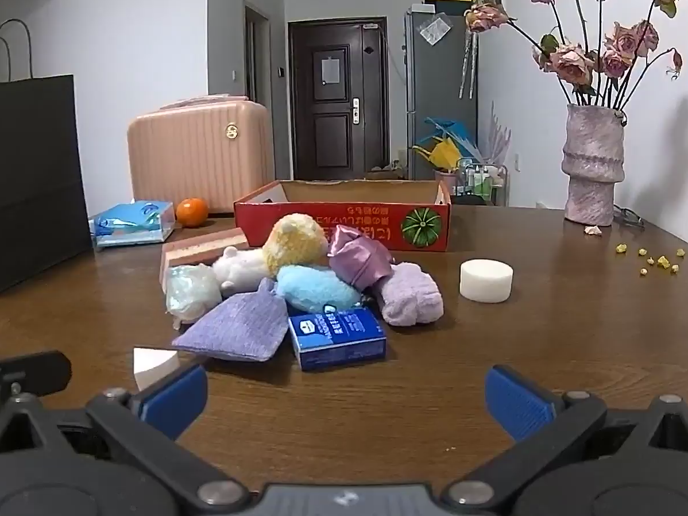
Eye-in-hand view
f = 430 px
Question: How far from the lavender pouch at (x=238, y=329) is the red cardboard box at (x=347, y=214)?
a. 51 cm b. 32 cm
Answer: b

Question: How far from the flower vase at (x=594, y=165) is the white round sponge at (x=486, y=280)?
a. 48 cm b. 25 cm
Answer: a

Question: How far from the black paper bag at (x=16, y=180) is the blue plush at (x=318, y=289)?
a. 54 cm b. 102 cm
Answer: a

Question: How far from the shiny purple bag at (x=361, y=254) is the yellow plush at (x=295, y=243)?
a. 7 cm b. 12 cm c. 4 cm
Answer: a

Question: How far from the white wedge sponge at (x=154, y=361) is the blue tissue pack at (x=335, y=338)?
a. 15 cm b. 9 cm
Answer: a

Question: distance camera the white wedge sponge at (x=154, y=361)
a. 17 cm b. 32 cm
Answer: b

